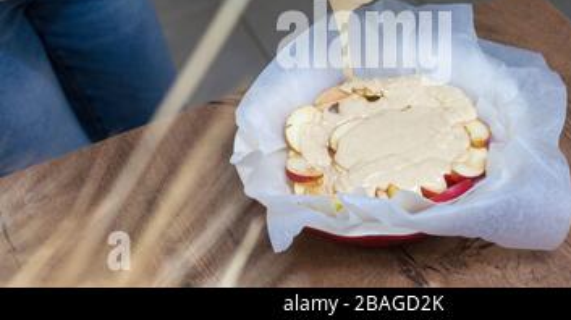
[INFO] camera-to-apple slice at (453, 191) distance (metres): 1.51
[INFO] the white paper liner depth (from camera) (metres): 1.46
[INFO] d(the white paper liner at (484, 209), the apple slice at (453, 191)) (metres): 0.07
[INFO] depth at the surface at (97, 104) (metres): 2.02
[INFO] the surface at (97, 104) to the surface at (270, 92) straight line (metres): 0.45
